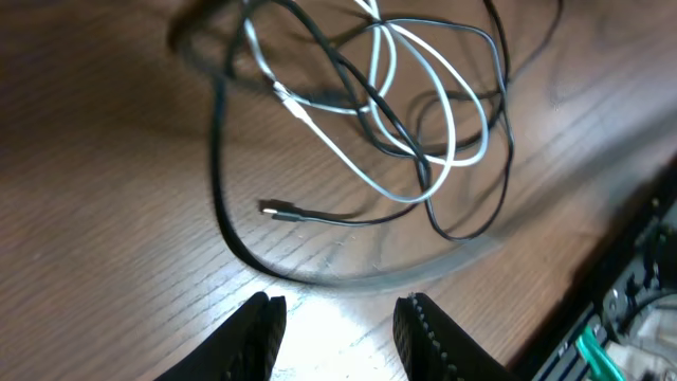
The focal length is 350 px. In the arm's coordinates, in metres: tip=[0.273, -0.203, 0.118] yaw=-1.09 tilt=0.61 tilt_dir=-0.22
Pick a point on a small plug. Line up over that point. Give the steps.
Small plug: pixel (276, 210)
Going straight down, the gripper lands at: (252, 244)
Offset right in the image ≈ 0.014 m
Offset up in the image ≈ 0.021 m
Image right, in the arm's axes = (cos(yaw), sin(yaw)) = (cos(-1.09), sin(-1.09)) = (0.462, -0.887)
Image up, in the arm's axes = (-sin(yaw), cos(yaw)) = (0.887, 0.462)
Move = offset right × image right + offset up × image up = 0.014 × (0.462, -0.887) + 0.021 × (0.887, 0.462) = (0.025, -0.003) m
New position = tip + move = (0.273, -0.203) + (0.025, -0.003) = (0.298, -0.206) m
Length of the move = √(0.025² + (-0.003)²) = 0.025 m
Lined up to begin with (within 0.02 m)? 0.025 ≥ 0.02, so no
